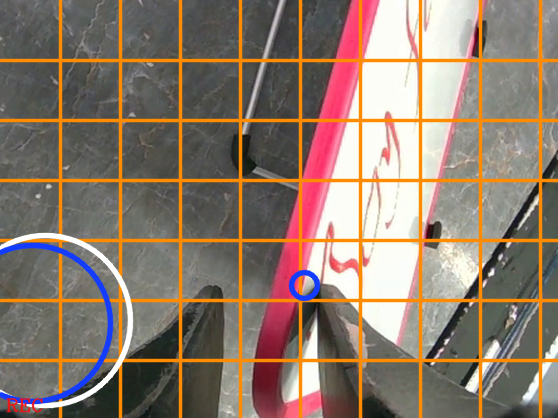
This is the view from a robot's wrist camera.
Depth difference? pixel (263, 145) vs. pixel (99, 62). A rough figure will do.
5 cm
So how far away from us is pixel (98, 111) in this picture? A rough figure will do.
30 cm
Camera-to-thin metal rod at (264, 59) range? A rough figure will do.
35 cm
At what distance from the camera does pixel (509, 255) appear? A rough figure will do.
47 cm
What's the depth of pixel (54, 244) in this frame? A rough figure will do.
29 cm
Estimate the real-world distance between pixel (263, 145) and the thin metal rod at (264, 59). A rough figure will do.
5 cm
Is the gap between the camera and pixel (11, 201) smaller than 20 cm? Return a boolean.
false
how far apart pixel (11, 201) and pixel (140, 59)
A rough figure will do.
11 cm
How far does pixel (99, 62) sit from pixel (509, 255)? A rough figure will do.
37 cm
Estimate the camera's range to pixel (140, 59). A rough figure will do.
31 cm
